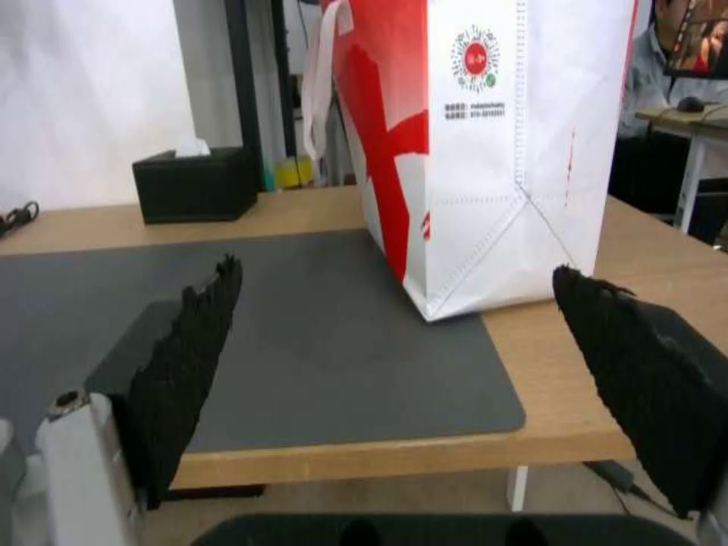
The surface at 519,107 sits 0.351 meters from the camera.
The vector from the surface at 519,107 to the surface at 36,407 has a length of 0.507 meters.
As for the surface at 383,437 and the surface at 706,469, the farther away is the surface at 383,437.
Straight-line distance, the surface at 192,391 to the surface at 174,416: 0.008 meters.
Comparing the surface at 174,416 and the surface at 666,73, the more distant object is the surface at 666,73.
The surface at 192,391 is at a depth of 0.094 meters.
The surface at 36,407 sits 0.351 meters from the camera.
distance from the surface at 706,469 to the surface at 383,437 is roughly 0.236 meters
